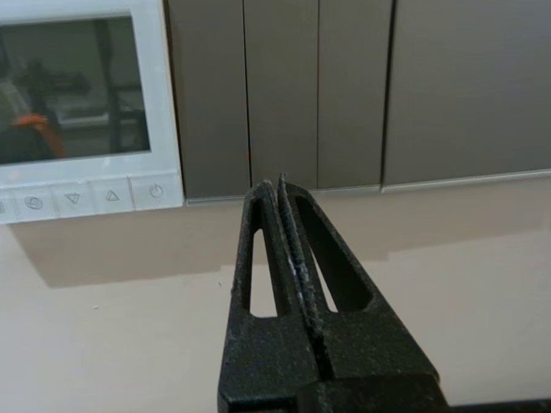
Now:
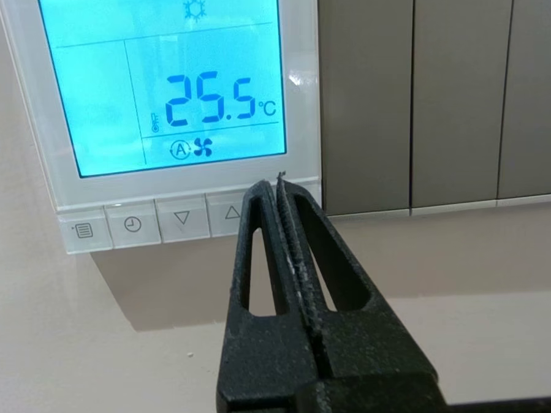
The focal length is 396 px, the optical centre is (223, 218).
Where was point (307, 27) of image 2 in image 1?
[158, 57]
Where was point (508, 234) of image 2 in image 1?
[342, 215]
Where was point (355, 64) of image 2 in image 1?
[202, 84]
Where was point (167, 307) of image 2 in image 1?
[71, 269]
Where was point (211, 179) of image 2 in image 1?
[93, 169]
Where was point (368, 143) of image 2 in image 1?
[216, 144]
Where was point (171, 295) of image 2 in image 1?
[75, 259]
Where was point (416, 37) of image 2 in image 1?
[247, 65]
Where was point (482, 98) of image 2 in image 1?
[300, 112]
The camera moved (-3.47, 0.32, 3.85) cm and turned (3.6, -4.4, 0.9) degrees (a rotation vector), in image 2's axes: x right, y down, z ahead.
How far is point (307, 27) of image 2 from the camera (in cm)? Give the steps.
Match in image 1: (158, 57)
Lens distortion: small
Corrected for the turn = (158, 57) rotated by (-3.6, 4.4, -0.9) degrees = (188, 87)
Parallax in x = 188 - 307 = -119 px
Pixels from centre = 188 - 223 = -35 px
Depth = (focal length × move right - pixels from centre × move ahead) / parallax = (396 × (-3.47) - (-35) × 3.85) / (-119) = (-1374.12 - (-134.75)) / (-119) = -1239.37 / (-119) = 10.4 cm
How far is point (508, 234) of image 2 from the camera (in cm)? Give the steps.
Match in image 1: (342, 215)
Lens distortion: small
Corrected for the turn = (342, 215) rotated by (-3.6, 4.4, -0.9) degrees = (376, 238)
Parallax in x = 376 - 508 = -132 px
Pixels from centre = 376 - 223 = 153 px
Depth = (focal length × move right - pixels from centre × move ahead) / parallax = (396 × (-3.47) - 153 × 3.85) / (-132) = (-1374.12 - 589.05) / (-132) = -1963.17 / (-132) = 14.9 cm
